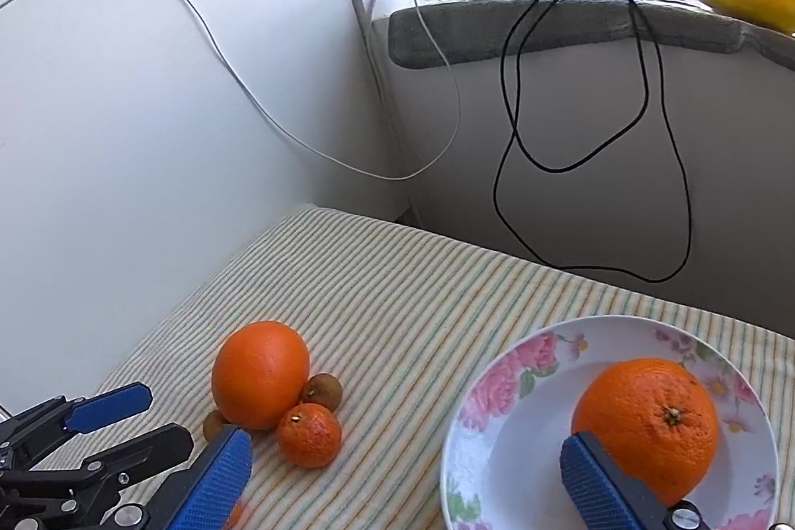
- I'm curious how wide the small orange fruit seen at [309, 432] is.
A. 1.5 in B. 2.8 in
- A
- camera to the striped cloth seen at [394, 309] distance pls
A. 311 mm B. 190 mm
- A
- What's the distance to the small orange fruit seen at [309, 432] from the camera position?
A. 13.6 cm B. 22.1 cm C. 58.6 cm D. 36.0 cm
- B
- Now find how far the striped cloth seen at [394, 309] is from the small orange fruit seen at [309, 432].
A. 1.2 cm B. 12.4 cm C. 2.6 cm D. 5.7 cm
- B
